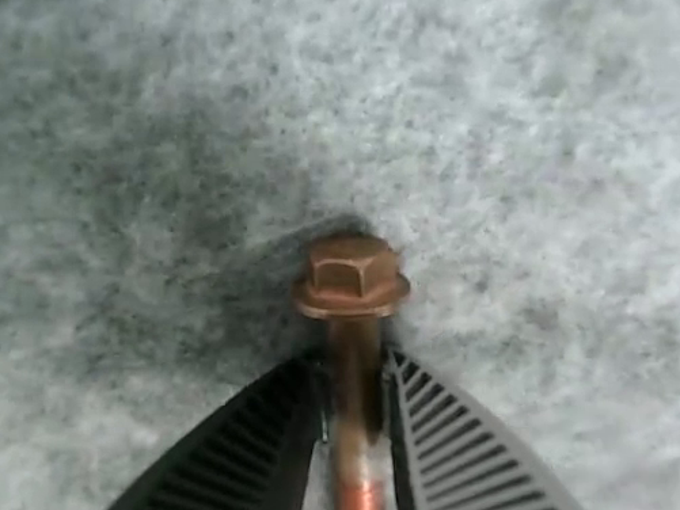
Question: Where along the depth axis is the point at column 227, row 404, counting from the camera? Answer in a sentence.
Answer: The estimated depth of the point at column 227, row 404 from the camera is 4.3 in.

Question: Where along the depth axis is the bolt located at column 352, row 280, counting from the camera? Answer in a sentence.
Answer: The estimated depth of the bolt located at column 352, row 280 from the camera is 4.2 in.

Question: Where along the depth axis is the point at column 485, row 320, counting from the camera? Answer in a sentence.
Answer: The estimated depth of the point at column 485, row 320 from the camera is 4.9 in.

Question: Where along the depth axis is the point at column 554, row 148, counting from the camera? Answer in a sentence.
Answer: The estimated depth of the point at column 554, row 148 from the camera is 4.6 in.

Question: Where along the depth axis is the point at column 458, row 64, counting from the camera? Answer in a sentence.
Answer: The estimated depth of the point at column 458, row 64 from the camera is 4.4 in.

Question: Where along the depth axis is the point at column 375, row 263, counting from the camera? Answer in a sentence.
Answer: The estimated depth of the point at column 375, row 263 from the camera is 4.2 in.

